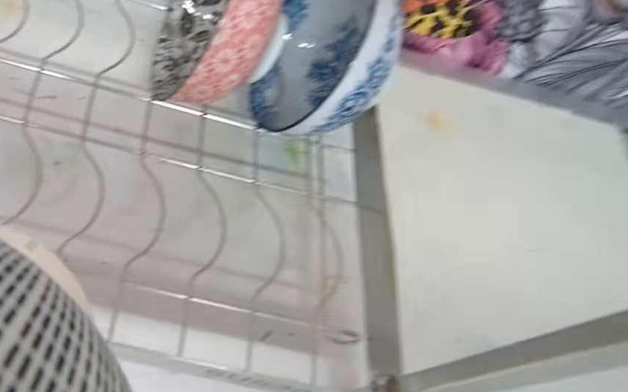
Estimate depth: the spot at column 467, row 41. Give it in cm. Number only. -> 55.9
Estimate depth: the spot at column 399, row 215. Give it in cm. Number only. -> 42.8
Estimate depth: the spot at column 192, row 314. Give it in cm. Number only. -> 31.2
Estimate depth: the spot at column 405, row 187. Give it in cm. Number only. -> 44.4
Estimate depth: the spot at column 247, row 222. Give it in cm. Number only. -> 36.0
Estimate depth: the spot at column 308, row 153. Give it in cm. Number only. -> 41.3
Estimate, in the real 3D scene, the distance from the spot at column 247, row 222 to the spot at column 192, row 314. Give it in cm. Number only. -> 7.7
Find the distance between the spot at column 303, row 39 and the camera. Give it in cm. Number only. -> 38.5
